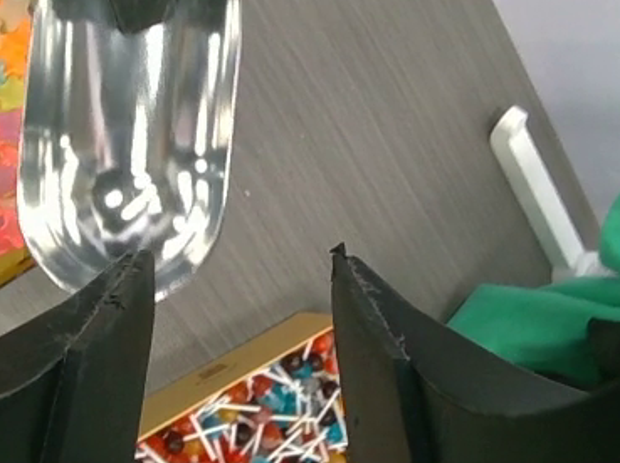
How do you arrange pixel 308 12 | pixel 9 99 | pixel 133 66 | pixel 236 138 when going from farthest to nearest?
pixel 308 12, pixel 236 138, pixel 9 99, pixel 133 66

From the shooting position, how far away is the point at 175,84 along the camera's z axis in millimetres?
186

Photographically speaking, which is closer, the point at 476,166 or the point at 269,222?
the point at 269,222

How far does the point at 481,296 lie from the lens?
0.527 meters

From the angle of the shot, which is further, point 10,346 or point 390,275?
point 390,275

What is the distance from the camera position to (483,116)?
59.3cm

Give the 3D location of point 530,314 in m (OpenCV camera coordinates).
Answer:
(0.150, 0.056, 0.469)

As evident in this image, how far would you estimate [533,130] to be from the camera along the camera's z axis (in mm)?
635

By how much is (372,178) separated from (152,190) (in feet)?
1.118

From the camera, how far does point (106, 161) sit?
0.609 feet

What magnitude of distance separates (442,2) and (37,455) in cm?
56.5

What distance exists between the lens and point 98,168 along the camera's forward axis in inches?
7.29

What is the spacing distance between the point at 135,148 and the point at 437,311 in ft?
1.319

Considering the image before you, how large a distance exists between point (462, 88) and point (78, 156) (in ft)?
1.497

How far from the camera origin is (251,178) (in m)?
0.449

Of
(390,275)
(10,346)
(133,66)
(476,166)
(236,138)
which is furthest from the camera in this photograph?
(476,166)

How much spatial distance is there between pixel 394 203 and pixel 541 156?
0.199m

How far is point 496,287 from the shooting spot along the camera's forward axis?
1.703ft

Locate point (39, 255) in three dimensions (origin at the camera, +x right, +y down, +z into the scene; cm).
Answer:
(-7.5, 0.7, 17.8)

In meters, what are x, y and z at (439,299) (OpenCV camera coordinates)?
(0.104, 0.054, 0.548)

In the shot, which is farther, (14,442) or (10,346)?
(10,346)

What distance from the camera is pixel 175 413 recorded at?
0.360 m

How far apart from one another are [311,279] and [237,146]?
10.9 cm
